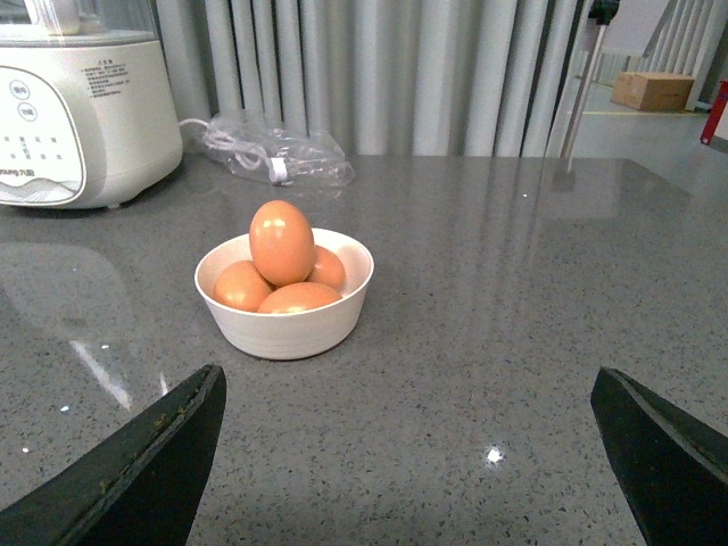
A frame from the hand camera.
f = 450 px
Could you estimate how far the top egg at (282, 241) is from the camera, in cm? A rough figure will do. Answer: 29
Estimate depth: pixel (291, 253). In cm, please. A rough figure will do. Answer: 29
What's the camera depth reading for the bowl at (284, 324), in cm? A rough figure will do. Answer: 26
Quick one: depth of pixel (114, 402), in cm? A rough figure will do. Answer: 26
Say which is nearer to the lens: pixel (582, 331) or pixel (35, 411). Answer: pixel (35, 411)
Which has more distance from the camera: pixel (156, 514) or pixel (200, 339)? Answer: pixel (200, 339)
Camera distance of pixel (683, 324), in cm? A rough figure will do. Answer: 33
